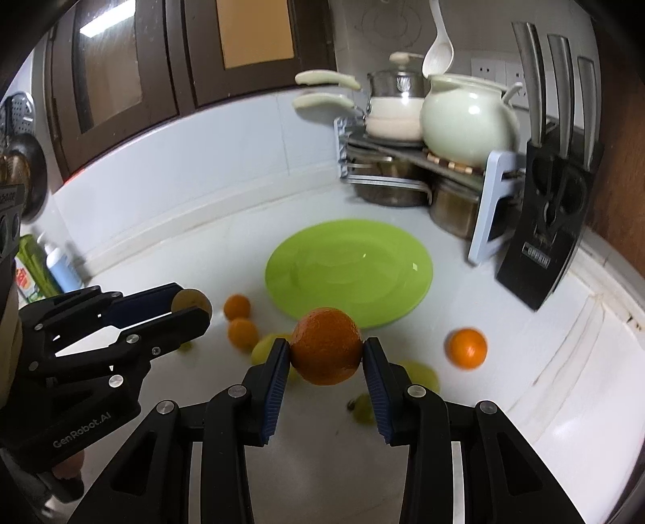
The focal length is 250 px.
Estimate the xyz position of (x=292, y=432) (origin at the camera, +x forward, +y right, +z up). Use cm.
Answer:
(18.5, -2.9, -13.6)

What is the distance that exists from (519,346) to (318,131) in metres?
0.562

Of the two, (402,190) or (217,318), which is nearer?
(217,318)

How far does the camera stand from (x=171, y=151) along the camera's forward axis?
39.5cm

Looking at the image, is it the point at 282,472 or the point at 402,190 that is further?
the point at 402,190

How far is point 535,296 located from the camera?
23.4 cm

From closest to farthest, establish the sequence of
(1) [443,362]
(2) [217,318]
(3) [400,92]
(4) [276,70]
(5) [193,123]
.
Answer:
(1) [443,362] → (2) [217,318] → (3) [400,92] → (5) [193,123] → (4) [276,70]

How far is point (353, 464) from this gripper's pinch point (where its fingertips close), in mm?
121

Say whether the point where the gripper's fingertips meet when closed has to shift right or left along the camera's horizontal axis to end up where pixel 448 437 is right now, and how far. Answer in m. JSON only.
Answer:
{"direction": "right", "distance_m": 0.032}

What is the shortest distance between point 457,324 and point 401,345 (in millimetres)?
74

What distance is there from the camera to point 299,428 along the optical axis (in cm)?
18.8

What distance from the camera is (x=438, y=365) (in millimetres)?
217

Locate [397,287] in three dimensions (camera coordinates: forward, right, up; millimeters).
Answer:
(293, 86, -13)

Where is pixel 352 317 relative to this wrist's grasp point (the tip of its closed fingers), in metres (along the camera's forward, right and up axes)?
(0.132, 0.027, -0.006)

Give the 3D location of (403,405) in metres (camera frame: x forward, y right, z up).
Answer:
(0.071, 0.025, -0.042)

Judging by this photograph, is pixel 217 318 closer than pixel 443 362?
No

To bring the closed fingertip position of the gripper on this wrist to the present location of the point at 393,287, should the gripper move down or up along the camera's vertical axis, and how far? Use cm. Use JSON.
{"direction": "up", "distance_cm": 2.4}

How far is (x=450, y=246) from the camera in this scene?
1.182 feet

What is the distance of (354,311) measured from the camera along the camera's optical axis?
0.270 metres

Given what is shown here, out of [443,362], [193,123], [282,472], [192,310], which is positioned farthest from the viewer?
[193,123]

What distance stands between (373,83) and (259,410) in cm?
51.7

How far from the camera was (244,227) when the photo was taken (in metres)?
0.467

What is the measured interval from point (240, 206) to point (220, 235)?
10.2cm

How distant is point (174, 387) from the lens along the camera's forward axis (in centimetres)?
22.0

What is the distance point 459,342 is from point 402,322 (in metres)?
0.075

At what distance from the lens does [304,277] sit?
33.0 cm

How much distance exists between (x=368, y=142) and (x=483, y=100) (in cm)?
24.4
